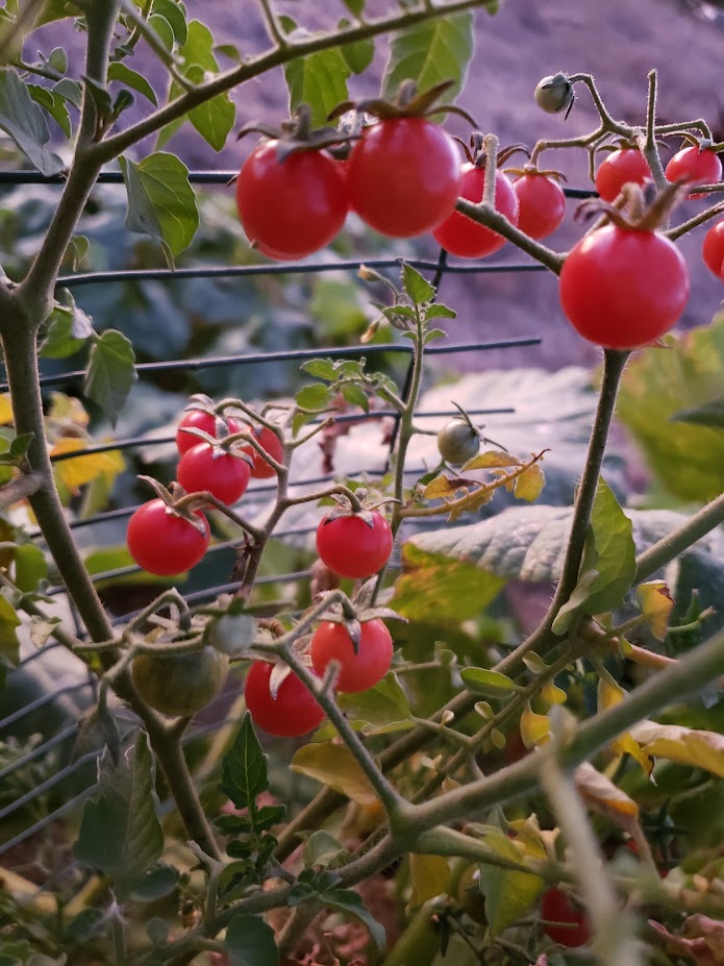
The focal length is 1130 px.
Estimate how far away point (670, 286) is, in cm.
16.0
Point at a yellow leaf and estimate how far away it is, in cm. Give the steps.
Pixel: (626, 738)
Edge pixels: (601, 677), (647, 776)
Size in pixels = sqrt((647 - 601)^2 + (776 - 677)^2) = 109 px
Actual size ≈ 1.9 cm
Distance from the camera = focal length * actual size / size in pixels = 1130 * 1.9 / 109 = 19.7 cm
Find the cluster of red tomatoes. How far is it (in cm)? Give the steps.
Pixel: (335, 549)
Edge pixels: (176, 434), (351, 690)
Size in pixels = sqrt((351 - 176)^2 + (690 - 434)^2) = 310 px
Actual size ≈ 5.8 cm
Distance from the camera = focal length * actual size / size in pixels = 1130 * 5.8 / 310 = 21.1 cm
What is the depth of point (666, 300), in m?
0.160
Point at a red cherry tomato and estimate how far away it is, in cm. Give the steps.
Pixel: (623, 287)
Edge pixels: (560, 297), (688, 276)
Size in pixels = sqrt((688 - 560)^2 + (297 - 276)^2) = 130 px
Actual size ≈ 1.8 cm
Distance from the camera = focal length * actual size / size in pixels = 1130 * 1.8 / 130 = 15.6 cm
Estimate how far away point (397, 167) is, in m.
0.155
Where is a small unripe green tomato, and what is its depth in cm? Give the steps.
Pixel: (180, 679)
Edge pixels: (135, 686), (227, 673)
Size in pixels = sqrt((227 - 135)^2 + (686 - 673)^2) = 93 px
Actual size ≈ 1.5 cm
Distance from the camera = focal length * actual size / size in pixels = 1130 * 1.5 / 93 = 18.2 cm
